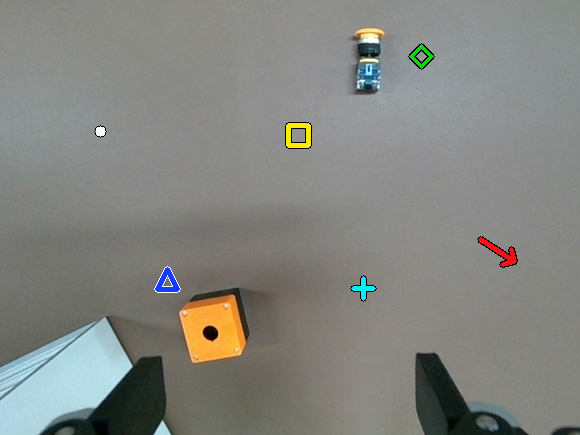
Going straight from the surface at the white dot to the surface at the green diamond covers 0.47 m.
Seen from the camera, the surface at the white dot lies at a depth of 0.63 m.
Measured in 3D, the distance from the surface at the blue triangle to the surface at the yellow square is 0.29 m.
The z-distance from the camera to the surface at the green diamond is 0.57 m.
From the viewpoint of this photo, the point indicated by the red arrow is 0.60 m away.
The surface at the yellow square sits 0.60 m from the camera.
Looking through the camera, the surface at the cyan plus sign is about 0.63 m away.
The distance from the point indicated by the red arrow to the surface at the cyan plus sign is 0.22 m.
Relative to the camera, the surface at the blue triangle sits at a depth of 0.66 m.
